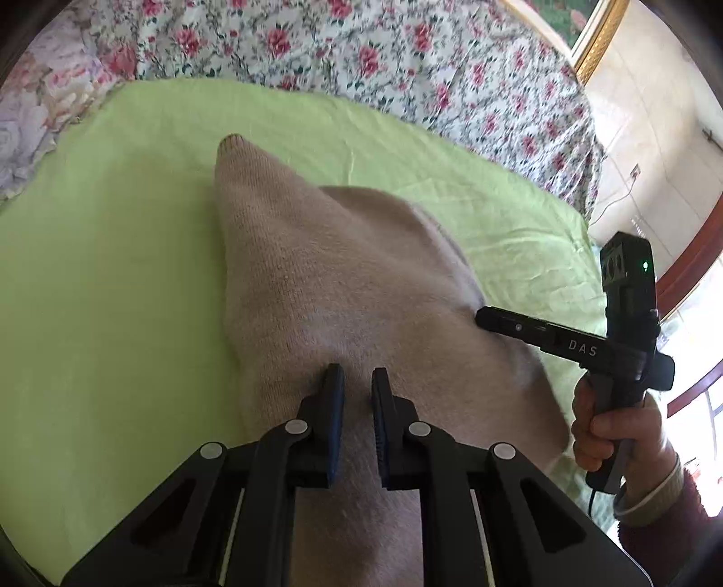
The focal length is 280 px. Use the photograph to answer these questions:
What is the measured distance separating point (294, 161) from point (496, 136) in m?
0.46

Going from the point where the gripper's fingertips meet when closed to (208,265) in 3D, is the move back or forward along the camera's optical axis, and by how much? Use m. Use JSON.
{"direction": "forward", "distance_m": 0.048}

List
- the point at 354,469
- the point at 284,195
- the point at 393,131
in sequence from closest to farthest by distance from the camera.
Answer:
the point at 354,469
the point at 284,195
the point at 393,131

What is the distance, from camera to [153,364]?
0.12 meters

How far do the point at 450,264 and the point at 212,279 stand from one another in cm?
18.1

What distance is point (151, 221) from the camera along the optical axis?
174 millimetres

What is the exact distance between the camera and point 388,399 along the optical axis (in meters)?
0.09

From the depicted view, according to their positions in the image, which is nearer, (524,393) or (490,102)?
(524,393)

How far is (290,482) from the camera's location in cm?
6.1

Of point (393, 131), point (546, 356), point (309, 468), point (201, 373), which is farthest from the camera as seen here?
point (393, 131)

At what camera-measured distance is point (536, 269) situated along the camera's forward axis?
15.21 inches

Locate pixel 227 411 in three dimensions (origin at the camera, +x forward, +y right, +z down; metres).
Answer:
(0.131, -0.070, 0.059)

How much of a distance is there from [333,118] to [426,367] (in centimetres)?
36.6

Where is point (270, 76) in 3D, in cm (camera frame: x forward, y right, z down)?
(30.7, -13.2, -34.9)

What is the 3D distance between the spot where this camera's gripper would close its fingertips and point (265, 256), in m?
0.07

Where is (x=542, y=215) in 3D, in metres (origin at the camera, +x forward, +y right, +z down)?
(0.518, 0.433, -0.203)

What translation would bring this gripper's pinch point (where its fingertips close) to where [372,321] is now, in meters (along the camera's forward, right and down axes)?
(0.011, 0.008, -0.025)

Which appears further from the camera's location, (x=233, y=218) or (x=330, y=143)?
(x=330, y=143)

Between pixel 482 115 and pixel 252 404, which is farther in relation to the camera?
pixel 482 115

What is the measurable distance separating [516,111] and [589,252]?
0.46 m

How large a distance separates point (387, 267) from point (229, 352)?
109 millimetres

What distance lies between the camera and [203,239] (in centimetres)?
18.8

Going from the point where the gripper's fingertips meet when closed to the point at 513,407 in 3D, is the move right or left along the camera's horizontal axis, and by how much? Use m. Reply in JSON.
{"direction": "right", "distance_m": 0.110}

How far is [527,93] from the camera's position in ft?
1.29

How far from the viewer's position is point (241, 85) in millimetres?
285

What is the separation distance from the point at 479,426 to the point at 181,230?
25.2 centimetres

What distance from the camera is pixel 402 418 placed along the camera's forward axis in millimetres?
84
